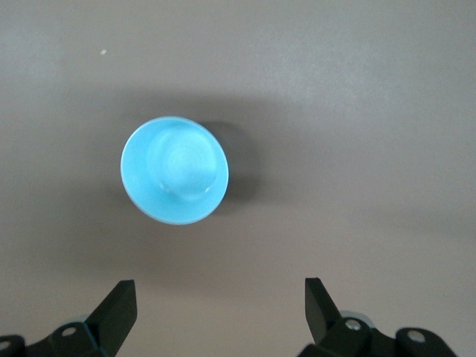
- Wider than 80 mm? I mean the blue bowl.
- yes
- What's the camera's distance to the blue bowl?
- 362 mm
